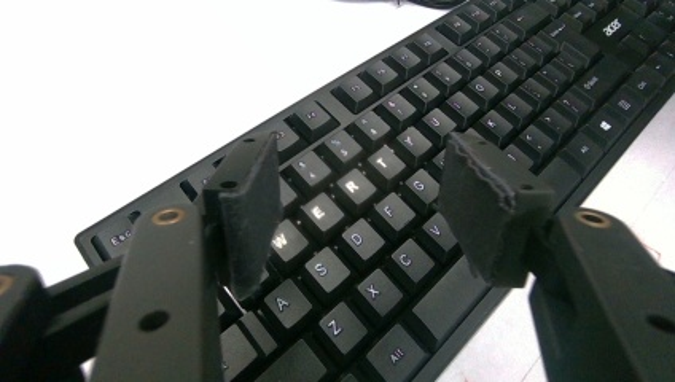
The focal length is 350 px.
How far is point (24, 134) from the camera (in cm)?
16.9
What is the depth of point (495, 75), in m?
0.188
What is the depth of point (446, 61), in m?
0.193
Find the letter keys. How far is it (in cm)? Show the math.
Pixel: (387, 164)
Opposite edges: (373, 155), (399, 181)
Size in pixels = sqrt((399 - 373)^2 + (181 - 155)^2) = 37 px
Actual size ≈ 1.6 cm
Depth = focal length * actual size / size in pixels = 350 * 1.6 / 37 = 15.1 cm
